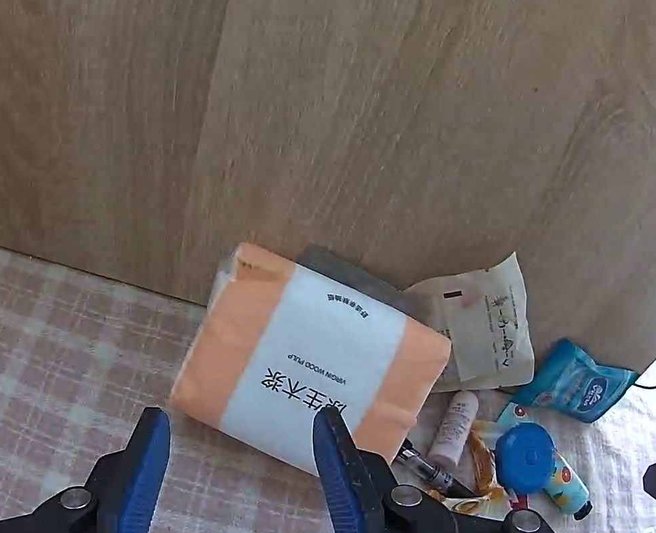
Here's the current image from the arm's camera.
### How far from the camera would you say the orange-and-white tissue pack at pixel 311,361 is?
about 17.2 centimetres

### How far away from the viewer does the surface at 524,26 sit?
about 14.6 centimetres

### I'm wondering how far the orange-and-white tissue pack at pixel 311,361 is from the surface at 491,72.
about 15.2 centimetres

